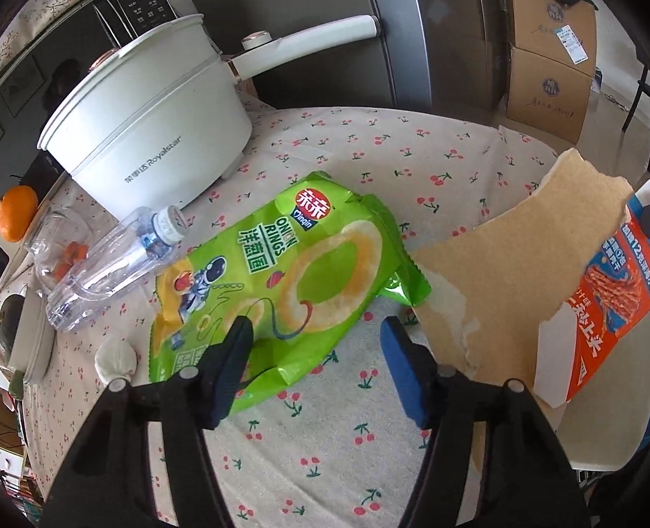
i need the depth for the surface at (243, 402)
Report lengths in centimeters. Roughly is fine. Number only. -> 11
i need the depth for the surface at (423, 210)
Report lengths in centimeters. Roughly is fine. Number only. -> 17
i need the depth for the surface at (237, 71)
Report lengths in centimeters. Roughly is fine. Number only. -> 22
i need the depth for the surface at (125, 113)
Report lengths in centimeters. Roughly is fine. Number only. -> 13
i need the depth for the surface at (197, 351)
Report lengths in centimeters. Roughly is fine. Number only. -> 12
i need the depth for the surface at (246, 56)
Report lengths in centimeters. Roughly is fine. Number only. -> 21
